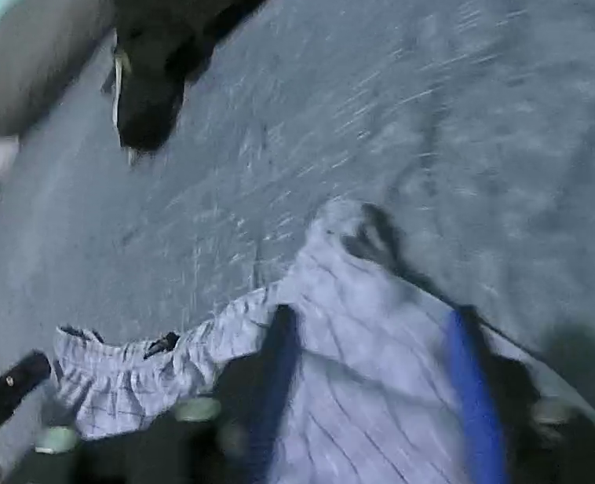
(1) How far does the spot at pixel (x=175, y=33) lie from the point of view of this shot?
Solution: About 17.3 inches.
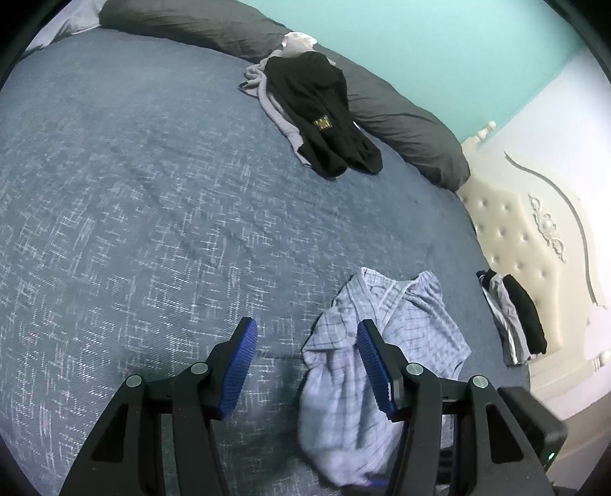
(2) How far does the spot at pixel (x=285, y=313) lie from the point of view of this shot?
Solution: About 8.3 inches.
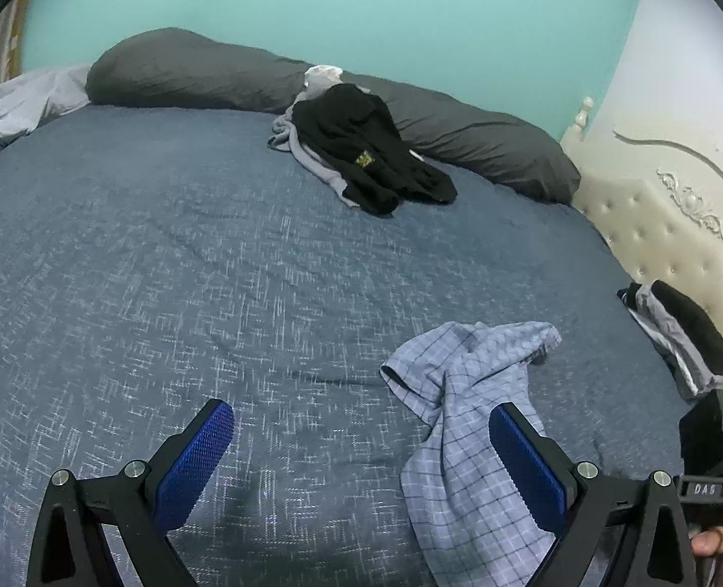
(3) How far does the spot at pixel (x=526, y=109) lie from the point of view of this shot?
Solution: About 41.8 inches.
